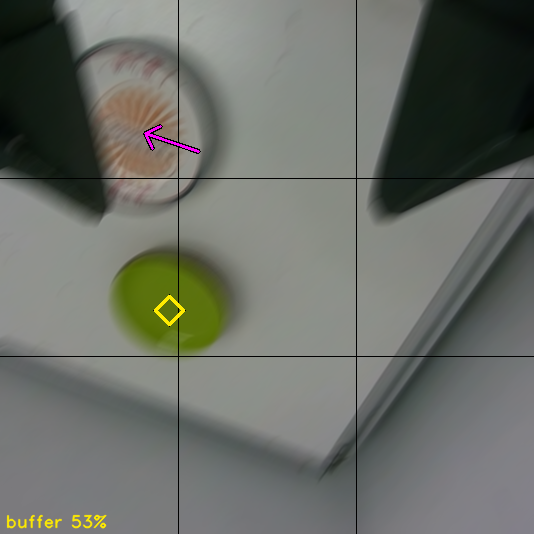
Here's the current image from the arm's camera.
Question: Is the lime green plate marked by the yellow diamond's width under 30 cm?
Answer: yes

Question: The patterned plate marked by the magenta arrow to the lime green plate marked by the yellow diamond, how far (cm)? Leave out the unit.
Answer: 22.8

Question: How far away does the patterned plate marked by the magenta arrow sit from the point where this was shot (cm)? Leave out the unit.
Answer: 48.7

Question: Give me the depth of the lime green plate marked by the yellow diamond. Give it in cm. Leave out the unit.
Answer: 58.1

